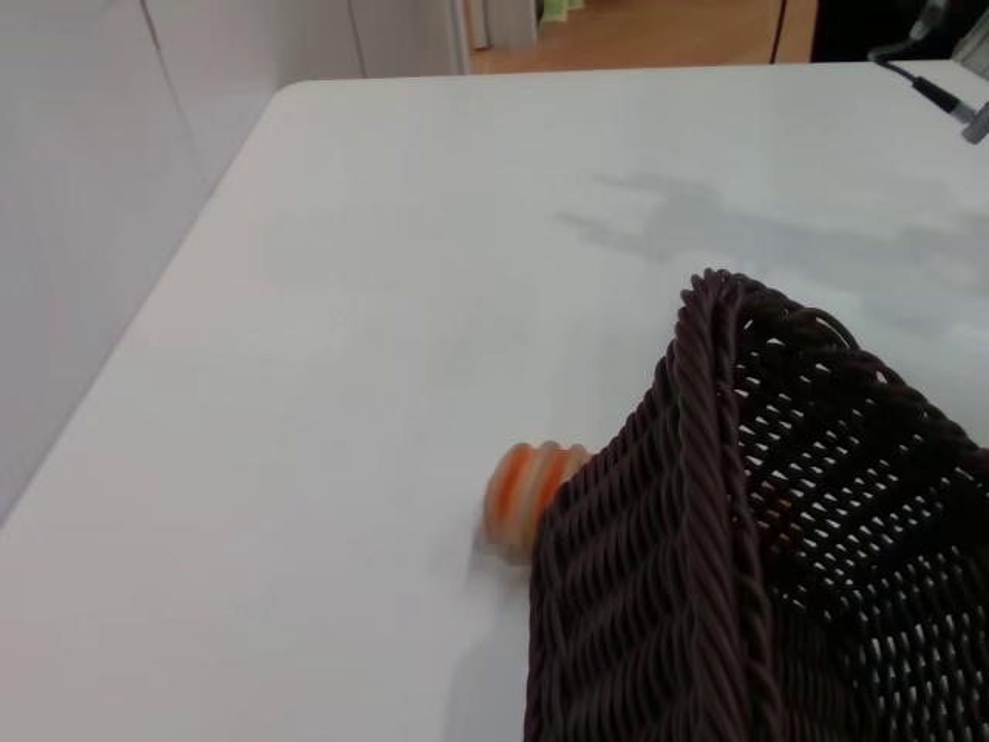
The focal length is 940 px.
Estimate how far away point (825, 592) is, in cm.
44.0
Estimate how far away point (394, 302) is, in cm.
66.2
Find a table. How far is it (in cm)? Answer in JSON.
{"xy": [465, 232], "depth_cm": 71.4}
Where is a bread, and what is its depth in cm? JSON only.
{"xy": [524, 492], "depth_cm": 46.6}
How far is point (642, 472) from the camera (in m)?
0.33
